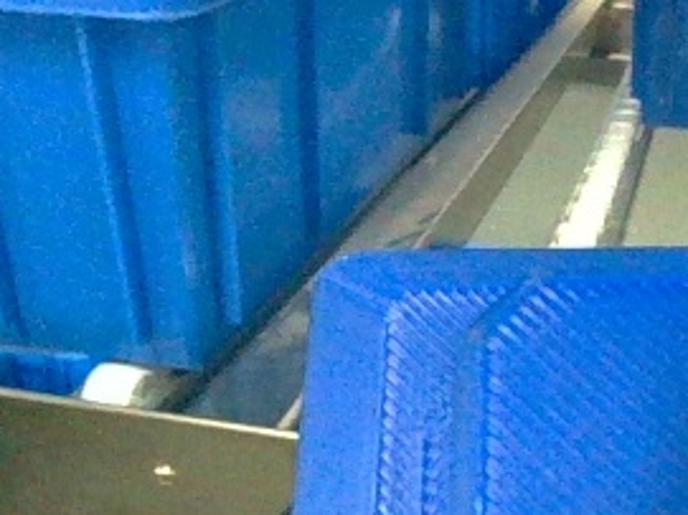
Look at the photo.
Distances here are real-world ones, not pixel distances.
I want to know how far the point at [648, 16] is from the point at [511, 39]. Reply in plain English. Roughly 6.3 inches in a straight line.
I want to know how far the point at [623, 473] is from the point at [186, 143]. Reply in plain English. Roughly 14.3 inches in a straight line.
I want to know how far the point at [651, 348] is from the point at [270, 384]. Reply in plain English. Roughly 15.2 inches in a straight line.
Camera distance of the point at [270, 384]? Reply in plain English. About 17.4 inches.
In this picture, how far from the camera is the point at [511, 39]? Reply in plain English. About 34.1 inches from the camera.
